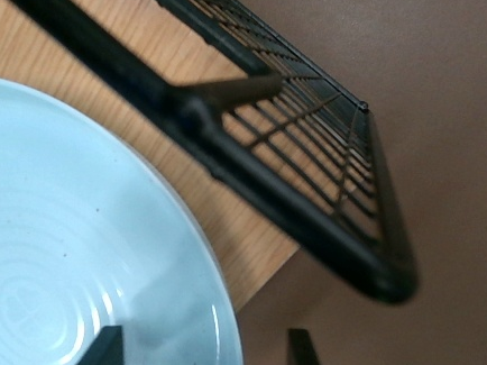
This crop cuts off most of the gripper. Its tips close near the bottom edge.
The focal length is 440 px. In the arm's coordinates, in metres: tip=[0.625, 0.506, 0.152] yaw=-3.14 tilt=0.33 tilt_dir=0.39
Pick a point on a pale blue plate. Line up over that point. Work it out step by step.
Pale blue plate: at (9, 256)
Going straight down, the gripper lands at: (207, 349)
Offset right in the picture ≈ -0.074 m
Offset up in the picture ≈ 0.035 m
Picture right, in the arm's axes = (cos(yaw), sin(yaw)) = (cos(-3.14), sin(-3.14)) = (-1.000, -0.002)
Picture up, in the arm's axes = (-sin(yaw), cos(yaw)) = (0.002, -1.000)
Move = offset right × picture right + offset up × picture up = -0.074 × (-1.000, -0.002) + 0.035 × (0.002, -1.000) = (0.074, -0.035) m
Target = tip + move = (0.625, 0.506) + (0.074, -0.035) = (0.699, 0.471) m
Length of the move = √(0.074² + (-0.035)²) = 0.082 m
Lined up before the move (within 0.02 m)? 0.082 ≥ 0.02, so no
